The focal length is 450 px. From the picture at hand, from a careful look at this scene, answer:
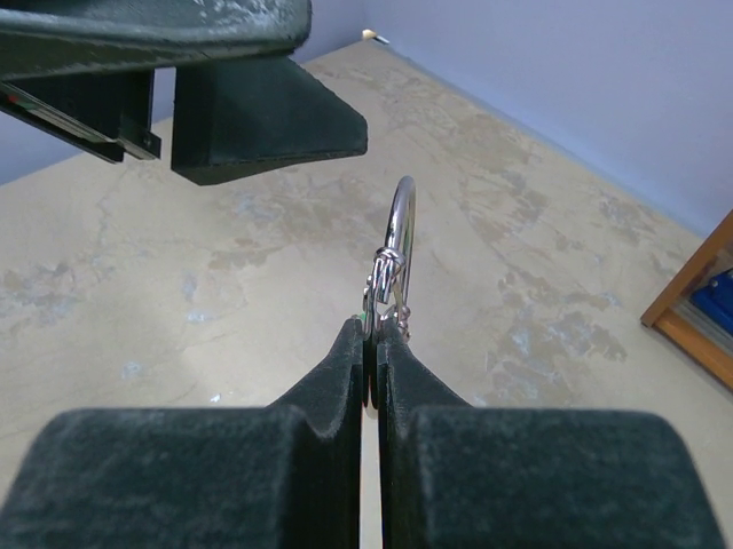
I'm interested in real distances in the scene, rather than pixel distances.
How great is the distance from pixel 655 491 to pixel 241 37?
0.350 feet

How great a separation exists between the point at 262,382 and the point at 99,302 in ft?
0.627

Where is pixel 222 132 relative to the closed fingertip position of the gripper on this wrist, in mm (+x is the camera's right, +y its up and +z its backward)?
(-55, 70, -15)

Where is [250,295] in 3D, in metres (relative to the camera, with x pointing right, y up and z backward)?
(-0.119, -0.015, -0.432)

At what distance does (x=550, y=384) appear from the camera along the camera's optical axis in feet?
1.222

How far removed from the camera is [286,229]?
483 millimetres

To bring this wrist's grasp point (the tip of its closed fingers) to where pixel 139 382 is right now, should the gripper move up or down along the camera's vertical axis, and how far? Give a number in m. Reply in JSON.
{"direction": "down", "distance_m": 0.071}

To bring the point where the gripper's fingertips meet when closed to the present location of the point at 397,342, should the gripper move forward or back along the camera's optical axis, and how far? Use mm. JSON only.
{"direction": "back", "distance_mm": 30}

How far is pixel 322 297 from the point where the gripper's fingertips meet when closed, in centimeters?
28.4

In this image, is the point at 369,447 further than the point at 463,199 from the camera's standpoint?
No

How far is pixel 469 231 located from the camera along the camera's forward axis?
47.7cm

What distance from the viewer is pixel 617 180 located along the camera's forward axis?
54.1cm

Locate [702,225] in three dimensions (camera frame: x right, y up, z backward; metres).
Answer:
(0.360, 0.060, -0.487)

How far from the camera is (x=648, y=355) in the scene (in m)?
0.387

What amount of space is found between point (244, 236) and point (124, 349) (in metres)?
0.160

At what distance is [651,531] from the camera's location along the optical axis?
0.095 feet

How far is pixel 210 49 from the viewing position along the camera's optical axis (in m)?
0.099

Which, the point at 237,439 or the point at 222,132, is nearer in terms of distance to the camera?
the point at 237,439

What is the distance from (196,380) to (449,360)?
0.217 meters

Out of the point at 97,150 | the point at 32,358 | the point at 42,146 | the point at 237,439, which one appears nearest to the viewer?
the point at 237,439

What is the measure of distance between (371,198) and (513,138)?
0.694 ft

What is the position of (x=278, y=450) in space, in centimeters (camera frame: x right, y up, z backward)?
(-0.7, -1.2, -3.3)

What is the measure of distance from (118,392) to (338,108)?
0.336 m

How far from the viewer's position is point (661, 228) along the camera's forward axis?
476 mm

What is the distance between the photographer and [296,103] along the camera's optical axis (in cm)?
15.9

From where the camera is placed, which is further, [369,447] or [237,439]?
[369,447]

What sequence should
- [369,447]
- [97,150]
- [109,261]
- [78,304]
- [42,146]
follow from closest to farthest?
[369,447]
[97,150]
[78,304]
[109,261]
[42,146]
